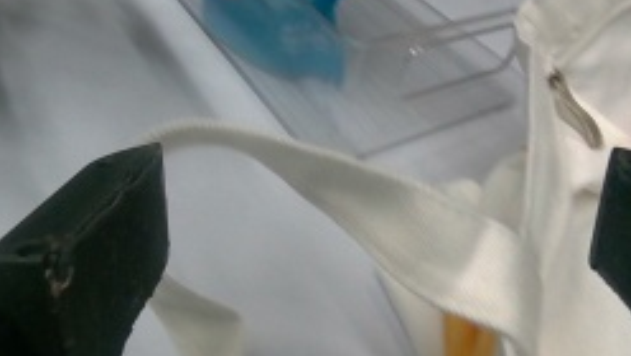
Query: What is the distance between the camera and pixel (67,204)?
Result: 7.5 centimetres
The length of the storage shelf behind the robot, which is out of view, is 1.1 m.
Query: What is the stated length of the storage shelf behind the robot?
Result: 1.1 m
Query: Say which is more distant from the camera: the white tote strap at (385,212) or pixel (36,306).
Result: The white tote strap at (385,212)
Query: How far into the scene is pixel (207,316), counting from the camera?
Result: 16.6 centimetres
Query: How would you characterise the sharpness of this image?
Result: The image is rather soft, with noticeable blur in the background.
Query: Determine whether pixel (438,342) or pixel (454,90) is closer to the camera.
Result: Pixel (438,342)
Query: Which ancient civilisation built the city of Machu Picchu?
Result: Machu Picchu was built by the Inca civilisation.
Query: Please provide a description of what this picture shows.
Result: The picture shows a white fabric bag with a strap and a zipper lying on a pale surface between two dark gripper jaws, with a clear plastic object and something blue in the background.
